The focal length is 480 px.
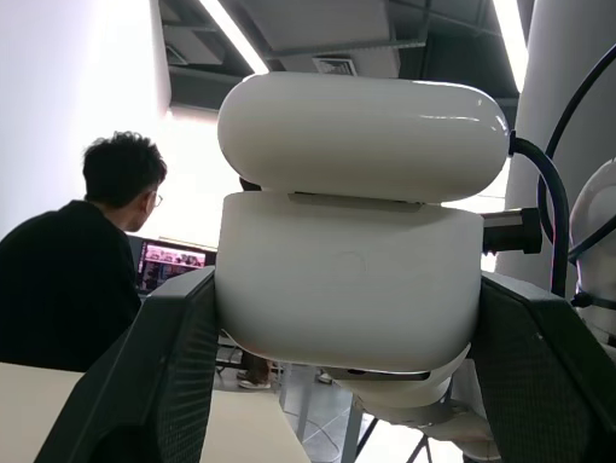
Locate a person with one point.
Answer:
(59, 288)

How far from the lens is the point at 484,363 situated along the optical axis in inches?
3.40

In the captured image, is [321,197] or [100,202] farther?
[100,202]

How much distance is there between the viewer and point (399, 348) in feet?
0.274

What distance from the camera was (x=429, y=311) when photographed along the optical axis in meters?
0.084

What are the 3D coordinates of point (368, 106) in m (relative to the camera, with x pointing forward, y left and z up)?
(0.078, -0.010, 0.020)

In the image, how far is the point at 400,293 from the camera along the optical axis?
3.33 inches

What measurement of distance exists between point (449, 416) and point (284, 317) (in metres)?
0.183

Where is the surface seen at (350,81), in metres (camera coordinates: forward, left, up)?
(0.080, -0.007, 0.025)

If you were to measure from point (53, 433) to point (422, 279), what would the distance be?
61 millimetres

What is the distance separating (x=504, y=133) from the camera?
0.080m

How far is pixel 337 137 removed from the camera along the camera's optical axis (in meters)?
0.078

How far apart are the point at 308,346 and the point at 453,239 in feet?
0.107

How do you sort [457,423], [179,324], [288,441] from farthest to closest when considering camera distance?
1. [288,441]
2. [457,423]
3. [179,324]

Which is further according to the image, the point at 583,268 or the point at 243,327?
the point at 583,268

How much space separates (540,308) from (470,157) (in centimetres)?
2.7

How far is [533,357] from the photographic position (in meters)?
0.069

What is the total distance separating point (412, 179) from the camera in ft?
0.264
